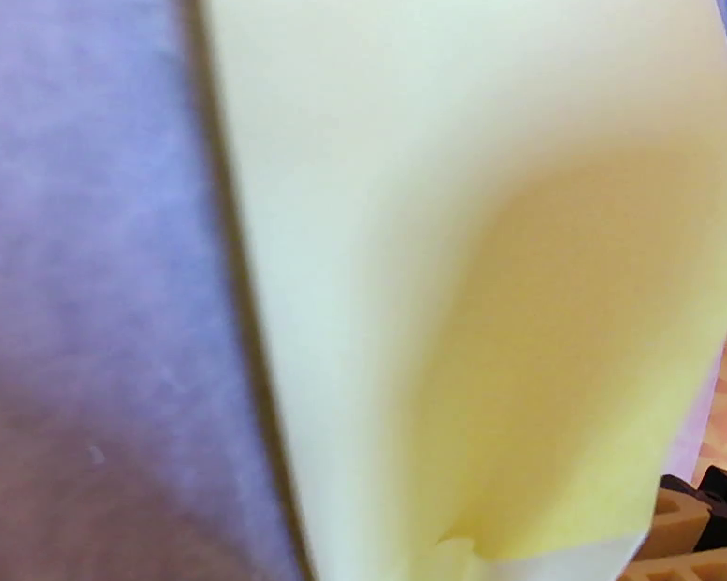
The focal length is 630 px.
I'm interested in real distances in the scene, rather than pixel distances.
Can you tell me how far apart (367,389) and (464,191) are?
0.109 ft

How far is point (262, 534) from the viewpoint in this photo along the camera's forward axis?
0.077 m

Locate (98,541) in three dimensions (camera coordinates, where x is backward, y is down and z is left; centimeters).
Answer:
(-5.7, 2.5, 2.7)

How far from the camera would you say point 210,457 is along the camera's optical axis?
68 mm

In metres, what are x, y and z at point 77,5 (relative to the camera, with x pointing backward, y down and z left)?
(-0.046, -0.026, 0.024)

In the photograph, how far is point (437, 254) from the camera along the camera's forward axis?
91 mm

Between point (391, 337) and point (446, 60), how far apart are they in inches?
1.62

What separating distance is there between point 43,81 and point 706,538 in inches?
6.20

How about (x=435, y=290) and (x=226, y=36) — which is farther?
(x=435, y=290)

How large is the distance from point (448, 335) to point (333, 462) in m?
0.027

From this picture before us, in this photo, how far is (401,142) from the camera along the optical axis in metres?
0.082

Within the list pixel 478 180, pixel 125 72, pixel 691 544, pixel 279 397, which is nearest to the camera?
pixel 125 72

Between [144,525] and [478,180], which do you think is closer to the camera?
[144,525]

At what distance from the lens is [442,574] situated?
107 millimetres

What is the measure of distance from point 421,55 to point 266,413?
52 millimetres

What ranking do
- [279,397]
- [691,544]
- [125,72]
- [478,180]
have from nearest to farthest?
[125,72], [279,397], [478,180], [691,544]

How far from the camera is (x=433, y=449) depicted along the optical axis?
0.327 ft

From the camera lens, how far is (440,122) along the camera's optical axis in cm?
8.7

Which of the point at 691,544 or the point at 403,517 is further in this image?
the point at 691,544

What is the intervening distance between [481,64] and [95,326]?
6.9cm

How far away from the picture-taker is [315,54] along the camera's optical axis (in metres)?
0.069

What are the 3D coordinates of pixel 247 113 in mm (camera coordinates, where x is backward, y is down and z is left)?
(-64, -19, 12)

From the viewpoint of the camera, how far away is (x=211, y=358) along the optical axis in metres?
0.066
